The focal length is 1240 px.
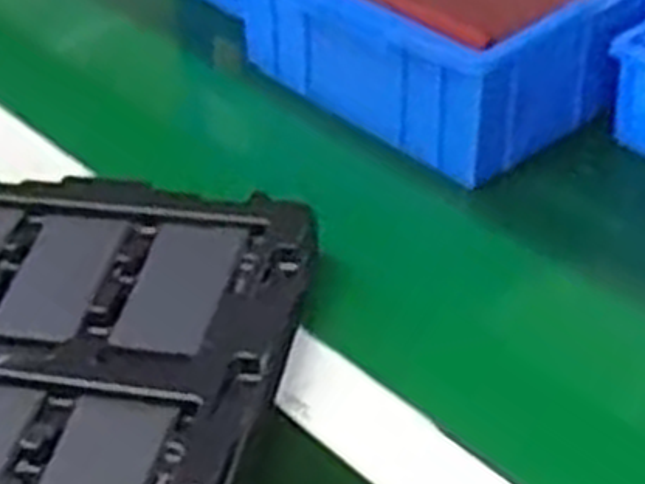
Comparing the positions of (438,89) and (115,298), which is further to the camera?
(438,89)

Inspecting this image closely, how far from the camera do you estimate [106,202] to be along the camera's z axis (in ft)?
2.024

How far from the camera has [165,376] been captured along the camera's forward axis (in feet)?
1.733

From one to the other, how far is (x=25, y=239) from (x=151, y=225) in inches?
2.43

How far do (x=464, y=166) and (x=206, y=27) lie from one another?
0.264 m

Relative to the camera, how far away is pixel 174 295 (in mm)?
560

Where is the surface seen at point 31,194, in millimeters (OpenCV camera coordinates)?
(-147, -24, 621)

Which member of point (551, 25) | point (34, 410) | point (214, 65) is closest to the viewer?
point (34, 410)

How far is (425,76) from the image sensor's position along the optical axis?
666mm

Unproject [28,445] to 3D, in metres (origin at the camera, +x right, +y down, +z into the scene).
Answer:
(-0.118, 0.082, 0.488)

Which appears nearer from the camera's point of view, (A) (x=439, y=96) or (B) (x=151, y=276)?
(B) (x=151, y=276)

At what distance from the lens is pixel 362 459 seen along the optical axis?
517 mm

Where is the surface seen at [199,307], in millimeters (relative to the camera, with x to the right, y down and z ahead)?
(-55, 30, 553)

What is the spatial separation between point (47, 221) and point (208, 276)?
0.095m

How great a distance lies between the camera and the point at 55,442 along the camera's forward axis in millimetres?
493

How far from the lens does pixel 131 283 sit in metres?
0.570

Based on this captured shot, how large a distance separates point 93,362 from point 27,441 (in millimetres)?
51

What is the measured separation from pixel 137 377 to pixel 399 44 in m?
0.250

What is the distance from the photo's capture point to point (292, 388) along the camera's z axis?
55.7 cm

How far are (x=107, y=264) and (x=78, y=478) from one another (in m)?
0.131

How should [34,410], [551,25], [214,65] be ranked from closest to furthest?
[34,410]
[551,25]
[214,65]

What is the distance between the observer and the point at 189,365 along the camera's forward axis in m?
0.533

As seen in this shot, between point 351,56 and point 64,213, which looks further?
point 351,56
